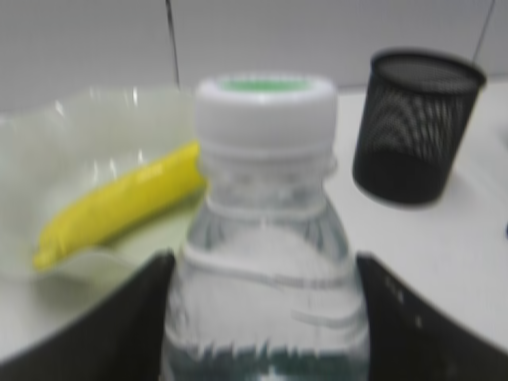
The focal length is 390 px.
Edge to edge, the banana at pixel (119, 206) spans 0.032 metres.
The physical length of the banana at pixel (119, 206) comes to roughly 0.113 metres.
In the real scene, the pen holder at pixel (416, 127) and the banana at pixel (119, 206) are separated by 0.217 metres, point to point.
